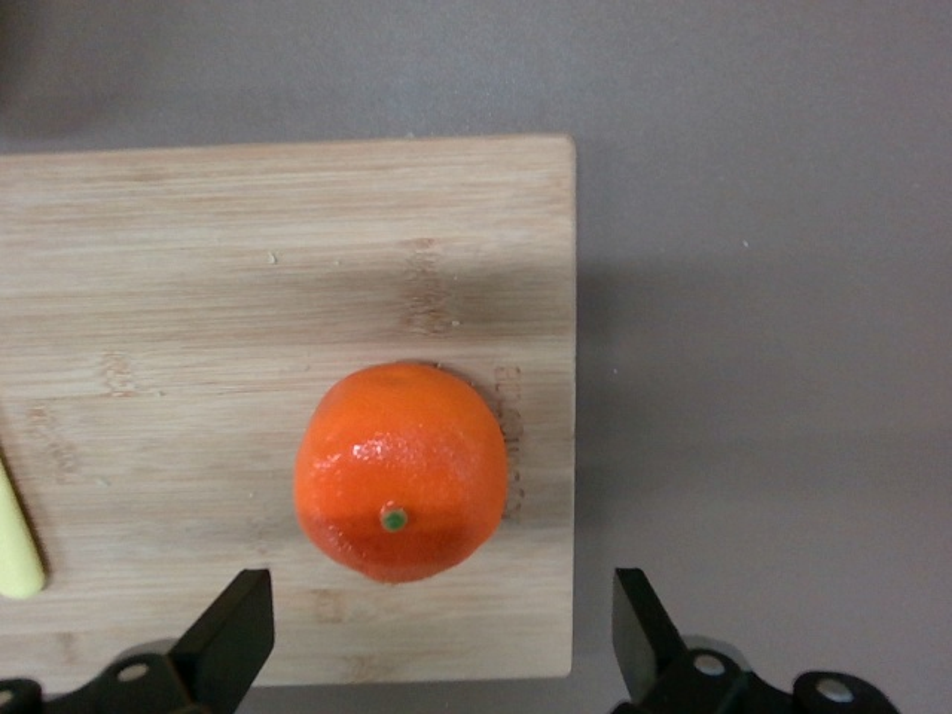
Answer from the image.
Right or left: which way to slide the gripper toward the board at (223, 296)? Left.
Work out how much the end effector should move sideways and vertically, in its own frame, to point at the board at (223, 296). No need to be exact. 0.09 metres to the left, then 0.08 metres up.
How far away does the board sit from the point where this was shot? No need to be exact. 0.21 metres.
